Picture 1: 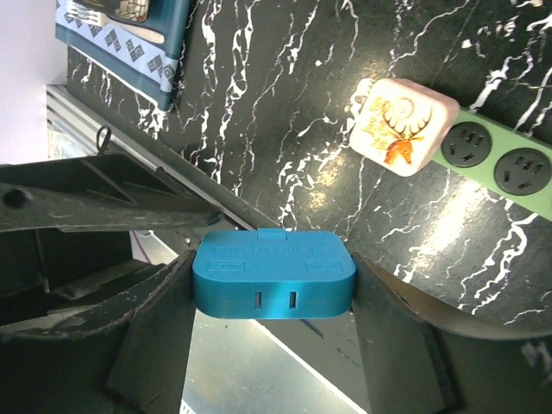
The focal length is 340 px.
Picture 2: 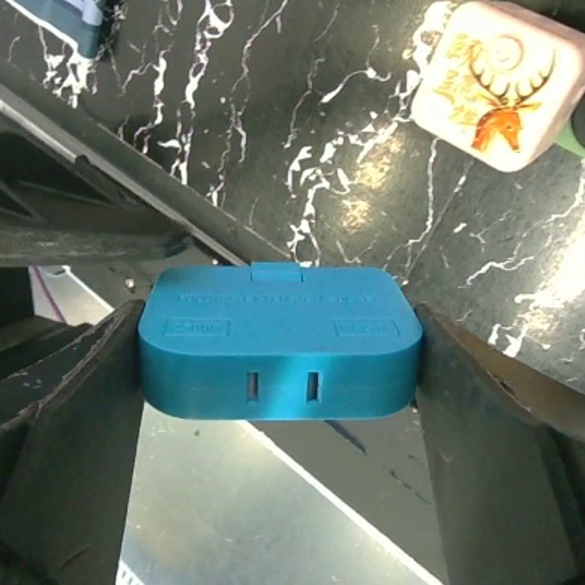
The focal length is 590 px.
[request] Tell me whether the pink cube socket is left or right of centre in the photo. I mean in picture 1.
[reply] Right
